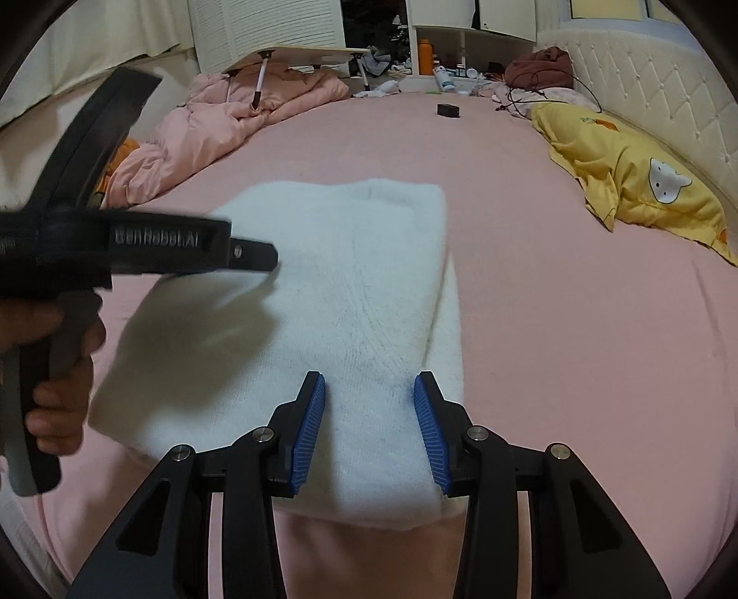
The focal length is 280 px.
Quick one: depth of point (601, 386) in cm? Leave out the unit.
14.5

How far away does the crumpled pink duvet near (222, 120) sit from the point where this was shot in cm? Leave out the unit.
57.6

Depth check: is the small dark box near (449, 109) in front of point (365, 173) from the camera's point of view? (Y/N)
N

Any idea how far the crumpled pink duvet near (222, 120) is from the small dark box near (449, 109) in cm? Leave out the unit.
64.3

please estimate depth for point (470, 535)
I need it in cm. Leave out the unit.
4.2

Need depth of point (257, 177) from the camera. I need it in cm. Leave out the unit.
44.4

